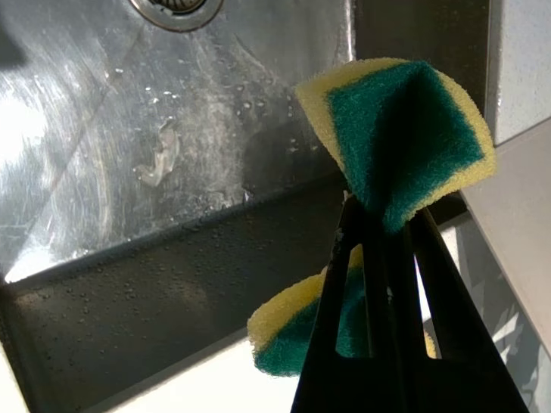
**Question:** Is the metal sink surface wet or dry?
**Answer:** The sink surface is wet, with water drops on it.

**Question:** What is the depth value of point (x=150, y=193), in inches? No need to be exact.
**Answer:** 21 inches

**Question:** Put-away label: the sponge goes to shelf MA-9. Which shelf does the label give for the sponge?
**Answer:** The label gives shelf MA-9.

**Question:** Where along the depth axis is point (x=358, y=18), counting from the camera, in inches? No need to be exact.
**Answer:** 26 inches

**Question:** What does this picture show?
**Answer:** A black gripper holds a green and yellow sponge over the edge of a wet metal sink with a drain.

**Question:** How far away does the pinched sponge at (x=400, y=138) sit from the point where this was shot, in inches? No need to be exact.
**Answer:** 5 inches

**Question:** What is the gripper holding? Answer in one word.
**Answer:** Sponge

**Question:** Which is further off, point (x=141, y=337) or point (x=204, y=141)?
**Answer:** Point (x=204, y=141)

